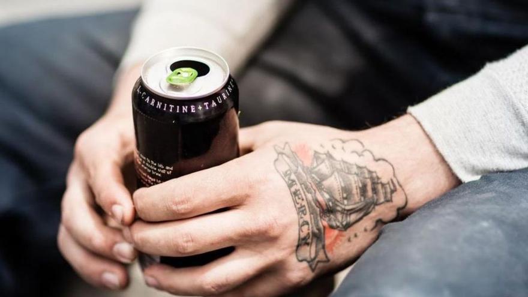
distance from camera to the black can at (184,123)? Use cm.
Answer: about 51.3 centimetres
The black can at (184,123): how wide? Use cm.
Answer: about 6.6 centimetres
